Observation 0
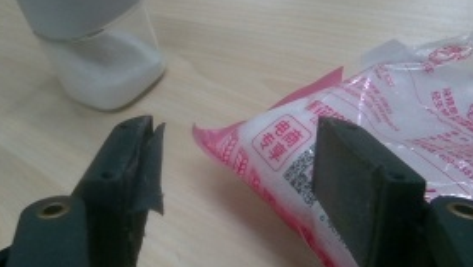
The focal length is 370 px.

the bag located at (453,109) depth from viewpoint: 19 centimetres
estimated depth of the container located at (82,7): 22 centimetres
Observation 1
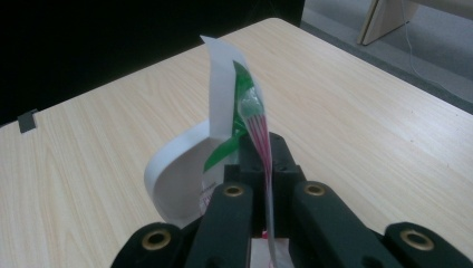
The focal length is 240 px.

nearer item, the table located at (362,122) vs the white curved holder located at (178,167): The white curved holder
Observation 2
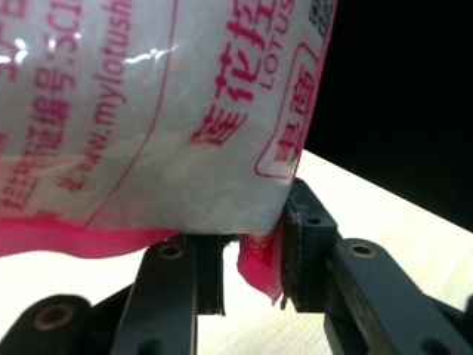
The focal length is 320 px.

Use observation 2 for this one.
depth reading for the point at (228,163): 7 centimetres
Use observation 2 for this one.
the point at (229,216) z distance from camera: 8 centimetres
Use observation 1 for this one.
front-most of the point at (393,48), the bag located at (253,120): The bag located at (253,120)
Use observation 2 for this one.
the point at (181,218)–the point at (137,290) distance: 2 centimetres
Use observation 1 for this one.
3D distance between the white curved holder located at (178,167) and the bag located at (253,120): 5 centimetres
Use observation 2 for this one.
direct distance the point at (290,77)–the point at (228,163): 2 centimetres
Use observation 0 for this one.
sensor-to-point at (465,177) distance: 14 centimetres
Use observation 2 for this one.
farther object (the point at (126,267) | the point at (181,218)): The point at (126,267)
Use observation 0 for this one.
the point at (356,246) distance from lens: 8 centimetres
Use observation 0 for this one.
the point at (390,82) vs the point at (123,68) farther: The point at (123,68)
